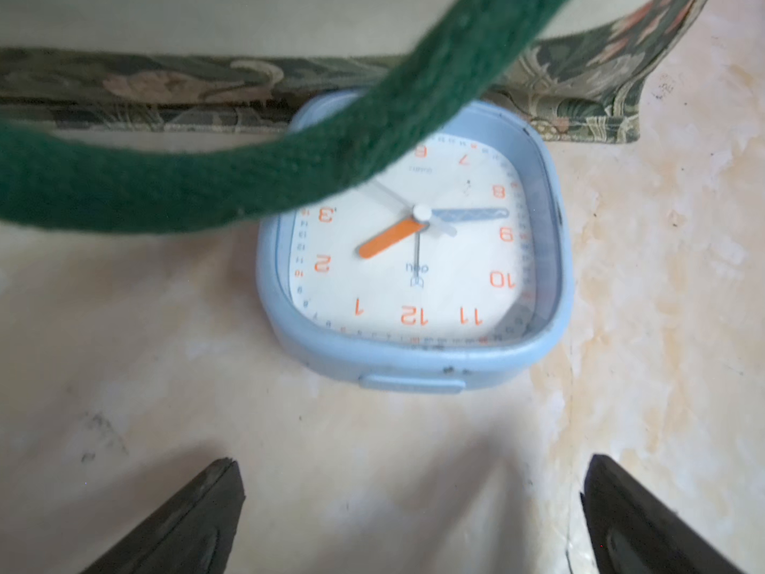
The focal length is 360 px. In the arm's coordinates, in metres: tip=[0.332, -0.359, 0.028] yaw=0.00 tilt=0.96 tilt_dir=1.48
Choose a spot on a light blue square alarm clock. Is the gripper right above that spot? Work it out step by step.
Light blue square alarm clock: pixel (416, 257)
Going straight down, the gripper lands at: (401, 479)
Gap right in the image ≈ 0.002 m
Gap up in the image ≈ 0.056 m
Image right, in the arm's axes = (cos(yaw), sin(yaw)) = (cos(0.00), sin(0.00)) = (1.000, 0.000)
Image up, in the arm's axes = (-sin(yaw), cos(yaw)) = (0.000, 1.000)
Move = gap right × image right + gap up × image up = 0.002 × (1.000, 0.000) + 0.056 × (0.000, 1.000) = (0.002, 0.056) m
Goal = tip + move = (0.332, -0.359) + (0.002, 0.056) = (0.334, -0.303) m
Distance to move = √(0.002² + 0.056²) = 0.056 m
Lined up (within 0.02 m)? 0.056 ≥ 0.02, so no
